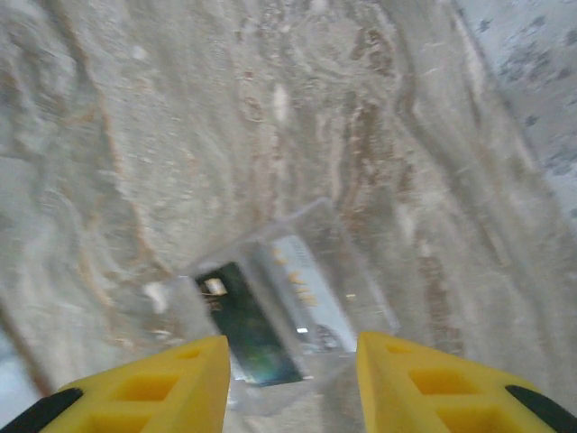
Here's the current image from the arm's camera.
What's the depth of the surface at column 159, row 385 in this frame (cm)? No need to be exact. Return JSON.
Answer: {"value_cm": 7}
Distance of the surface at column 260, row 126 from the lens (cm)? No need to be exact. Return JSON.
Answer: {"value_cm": 29}
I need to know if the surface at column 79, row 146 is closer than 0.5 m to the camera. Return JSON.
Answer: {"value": true}
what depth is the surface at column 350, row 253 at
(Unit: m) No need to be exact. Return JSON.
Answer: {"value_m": 0.30}
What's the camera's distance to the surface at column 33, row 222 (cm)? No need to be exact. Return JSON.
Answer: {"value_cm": 22}
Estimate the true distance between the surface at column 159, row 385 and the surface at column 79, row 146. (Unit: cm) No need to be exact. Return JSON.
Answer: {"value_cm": 22}
